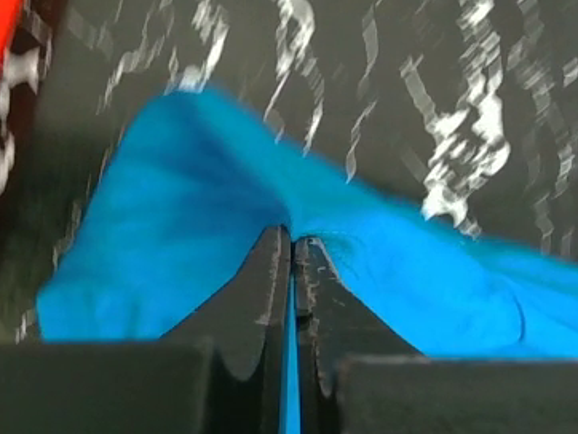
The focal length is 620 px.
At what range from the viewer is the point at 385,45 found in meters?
0.378

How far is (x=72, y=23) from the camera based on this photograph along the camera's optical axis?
0.316 meters

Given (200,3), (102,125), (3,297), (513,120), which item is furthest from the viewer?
(513,120)

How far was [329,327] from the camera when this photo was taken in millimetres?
90

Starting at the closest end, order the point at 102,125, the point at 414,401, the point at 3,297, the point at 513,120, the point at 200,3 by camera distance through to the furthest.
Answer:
the point at 414,401
the point at 3,297
the point at 102,125
the point at 200,3
the point at 513,120

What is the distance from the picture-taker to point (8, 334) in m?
0.289

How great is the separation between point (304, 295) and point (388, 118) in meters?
0.284

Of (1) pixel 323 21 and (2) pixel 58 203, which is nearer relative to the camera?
(2) pixel 58 203

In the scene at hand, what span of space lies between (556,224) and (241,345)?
36.8 centimetres

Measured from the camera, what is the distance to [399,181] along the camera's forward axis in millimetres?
368

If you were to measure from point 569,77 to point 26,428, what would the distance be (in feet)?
1.508

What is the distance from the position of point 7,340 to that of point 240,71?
7.06 inches

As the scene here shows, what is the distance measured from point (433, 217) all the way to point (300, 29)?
0.450 ft

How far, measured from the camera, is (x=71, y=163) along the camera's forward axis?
0.307m

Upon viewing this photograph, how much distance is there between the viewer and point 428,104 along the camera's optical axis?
0.383 m

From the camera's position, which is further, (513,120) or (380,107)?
(513,120)

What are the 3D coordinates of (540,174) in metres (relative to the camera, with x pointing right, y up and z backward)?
(0.166, 0.028, -0.405)

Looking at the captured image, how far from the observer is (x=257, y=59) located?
34.8 centimetres

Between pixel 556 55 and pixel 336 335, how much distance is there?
1.330 feet

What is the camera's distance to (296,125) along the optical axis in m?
0.351

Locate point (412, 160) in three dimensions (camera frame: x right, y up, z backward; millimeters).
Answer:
(75, 35, -374)

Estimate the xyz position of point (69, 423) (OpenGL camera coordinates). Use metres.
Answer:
(-0.011, -0.010, -0.032)

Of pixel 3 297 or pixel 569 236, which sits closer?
pixel 3 297
